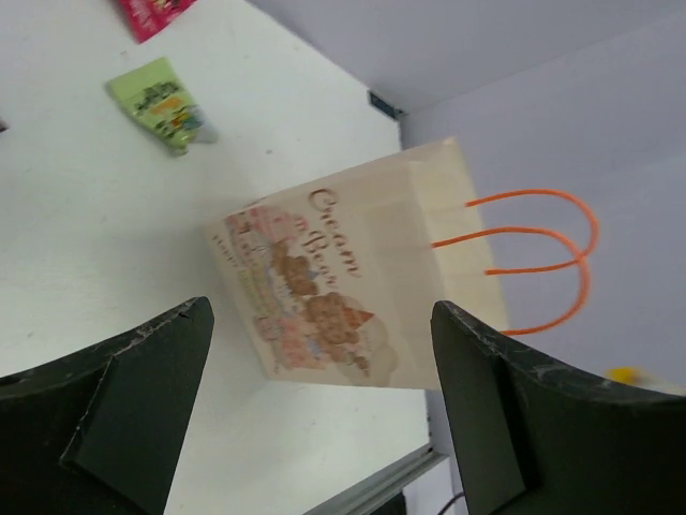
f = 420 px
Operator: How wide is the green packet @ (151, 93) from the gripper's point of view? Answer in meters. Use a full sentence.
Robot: The physical width of the green packet @ (151, 93) comes out to 0.094 meters.
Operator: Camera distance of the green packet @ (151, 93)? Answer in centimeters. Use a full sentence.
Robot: The depth of the green packet @ (151, 93) is 44.8 centimeters.
